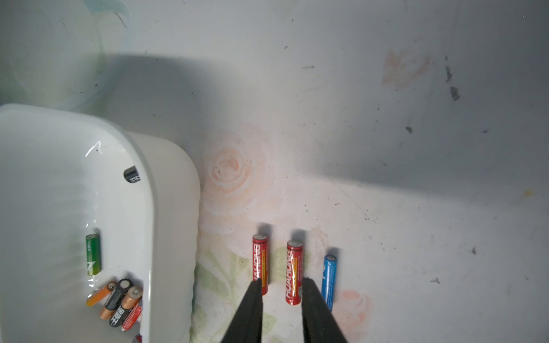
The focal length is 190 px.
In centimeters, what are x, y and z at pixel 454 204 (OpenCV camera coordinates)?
(12.7, 1.9, 13.6)

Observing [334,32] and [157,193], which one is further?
[334,32]

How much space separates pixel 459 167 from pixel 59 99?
1.249ft

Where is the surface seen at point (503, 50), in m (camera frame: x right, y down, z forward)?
(0.142, -0.073, 0.120)

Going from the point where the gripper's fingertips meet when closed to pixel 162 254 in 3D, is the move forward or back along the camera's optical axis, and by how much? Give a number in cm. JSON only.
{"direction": "forward", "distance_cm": 3.3}

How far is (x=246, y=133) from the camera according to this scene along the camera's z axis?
16.4 centimetres

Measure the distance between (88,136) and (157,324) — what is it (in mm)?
184

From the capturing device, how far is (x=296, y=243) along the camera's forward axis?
160mm

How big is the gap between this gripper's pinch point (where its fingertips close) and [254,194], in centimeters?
8.4

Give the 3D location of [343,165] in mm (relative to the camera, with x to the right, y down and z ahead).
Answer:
(54, -7, 149)

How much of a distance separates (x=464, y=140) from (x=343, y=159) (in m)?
0.078

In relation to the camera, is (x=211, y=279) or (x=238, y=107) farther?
(x=211, y=279)

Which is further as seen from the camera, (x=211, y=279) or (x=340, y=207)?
(x=211, y=279)

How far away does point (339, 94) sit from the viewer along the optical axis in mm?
144

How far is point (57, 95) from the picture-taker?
0.697 feet

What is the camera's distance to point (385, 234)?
0.487ft

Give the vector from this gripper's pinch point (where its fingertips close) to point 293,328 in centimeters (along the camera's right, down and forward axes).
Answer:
(1.7, 8.0, 8.0)

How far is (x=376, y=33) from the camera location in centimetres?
13.4

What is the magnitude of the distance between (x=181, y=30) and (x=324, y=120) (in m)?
0.145

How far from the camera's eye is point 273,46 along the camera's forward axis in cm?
15.1

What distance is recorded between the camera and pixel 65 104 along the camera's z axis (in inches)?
8.30

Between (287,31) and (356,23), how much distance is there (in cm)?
4.9

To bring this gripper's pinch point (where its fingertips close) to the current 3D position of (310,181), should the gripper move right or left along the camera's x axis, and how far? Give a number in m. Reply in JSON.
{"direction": "right", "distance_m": 0.029}

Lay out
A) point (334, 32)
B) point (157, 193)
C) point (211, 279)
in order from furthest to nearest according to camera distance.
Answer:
1. point (211, 279)
2. point (334, 32)
3. point (157, 193)

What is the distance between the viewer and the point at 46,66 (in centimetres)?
21.2

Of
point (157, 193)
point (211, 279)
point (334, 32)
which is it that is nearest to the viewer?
point (157, 193)

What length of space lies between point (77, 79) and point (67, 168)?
0.088 m
